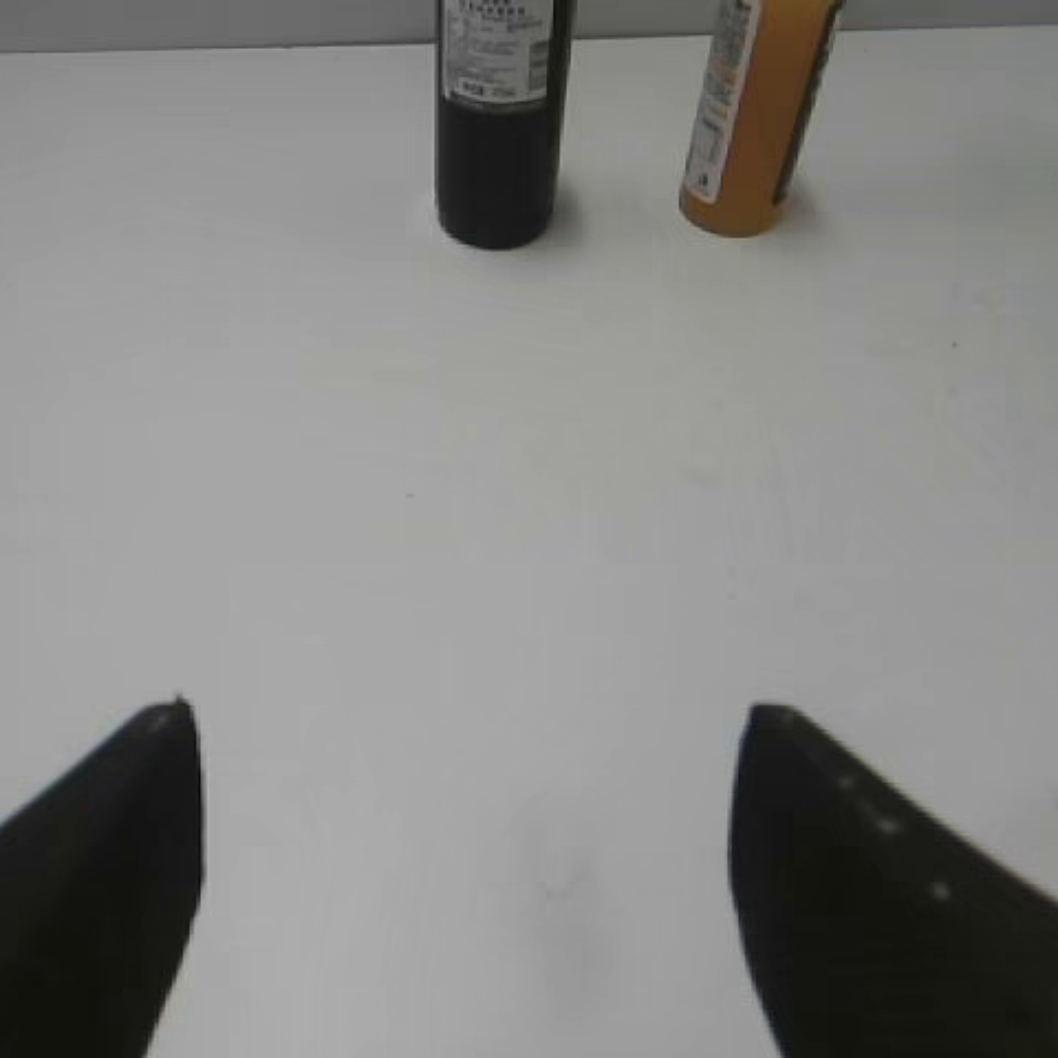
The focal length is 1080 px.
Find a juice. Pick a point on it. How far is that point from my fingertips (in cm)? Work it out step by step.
Where the fingertips would meet: at (466, 790), depth ≈ 12.0 cm
Juice: at (503, 122), depth ≈ 47.0 cm
Ahead = object depth - fingertip depth = 47.0 - 12.0 = 35.0 cm
Right of the fingertips ≈ 2.2 cm
Down from the fingertips ≈ -19.5 cm
Distance = sqrt(ahead^2 + right^2 + down^2) = sqrt(35.0^2 + 2.2^2 + (-19.5)^2) = 40.1 cm
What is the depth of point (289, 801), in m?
0.33
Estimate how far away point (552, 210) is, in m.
0.53
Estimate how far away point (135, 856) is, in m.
0.10
